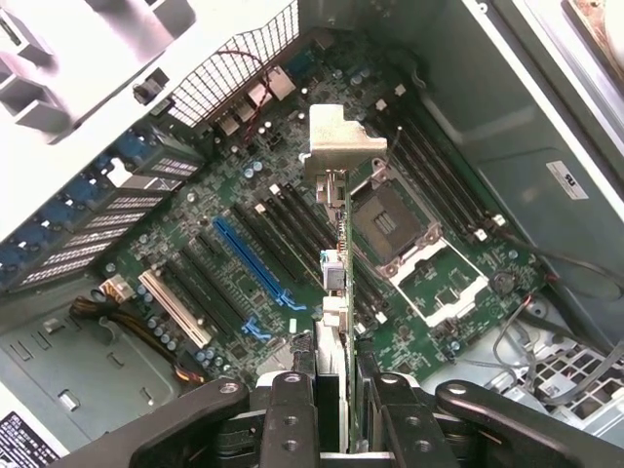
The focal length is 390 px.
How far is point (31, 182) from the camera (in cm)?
19.7
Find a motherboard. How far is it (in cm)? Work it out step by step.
Location: (232, 246)
Edges: (194, 361), (450, 141)
Size in the image = sqrt((450 - 194)^2 + (361 - 141)^2) = 338 px
Real size: about 30.9 cm
Distance from the camera = focal length * real size / size in the image = 390 * 30.9 / 338 = 35.7 cm
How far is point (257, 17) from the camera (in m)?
0.202
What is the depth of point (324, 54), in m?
0.334
